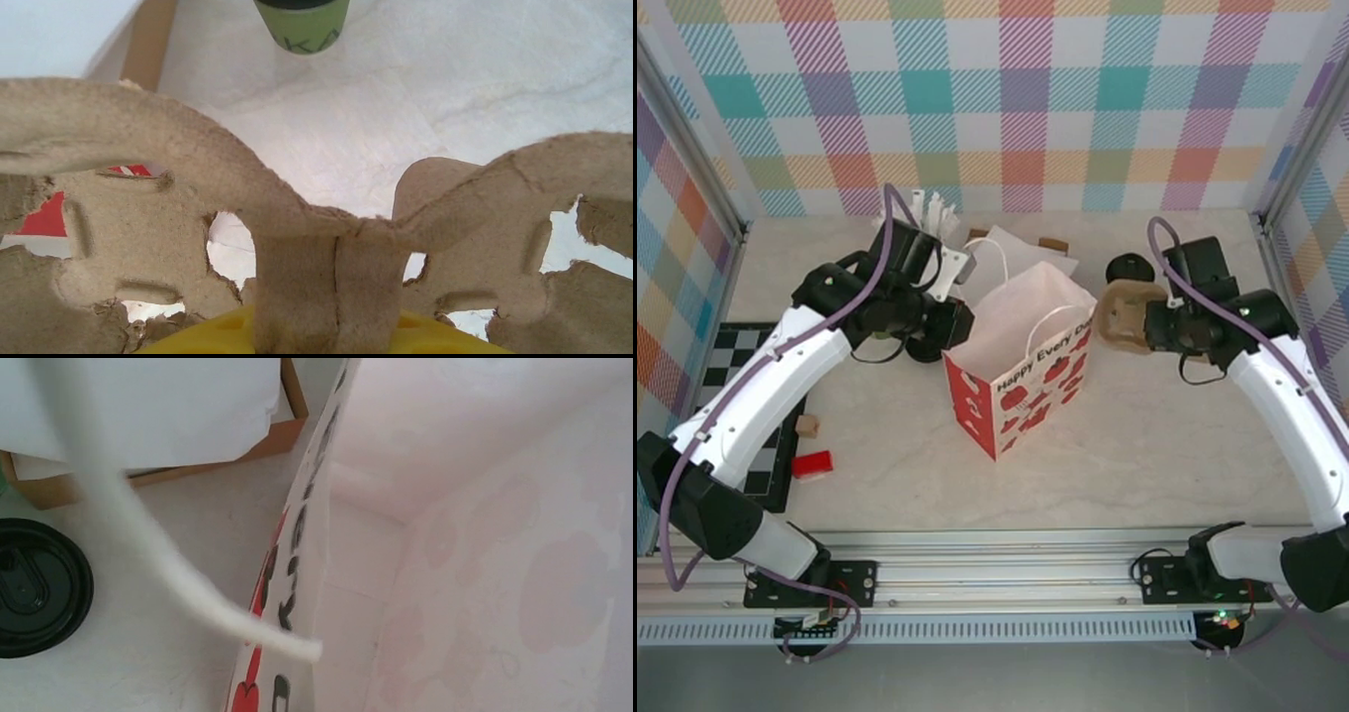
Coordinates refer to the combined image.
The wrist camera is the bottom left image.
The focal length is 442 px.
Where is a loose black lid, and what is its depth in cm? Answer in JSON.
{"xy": [15, 587], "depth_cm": 29.4}
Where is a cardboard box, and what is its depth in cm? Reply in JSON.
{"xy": [144, 478], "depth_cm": 32.4}
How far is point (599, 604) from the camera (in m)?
0.177
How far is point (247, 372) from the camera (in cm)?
31.0
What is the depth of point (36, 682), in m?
0.304
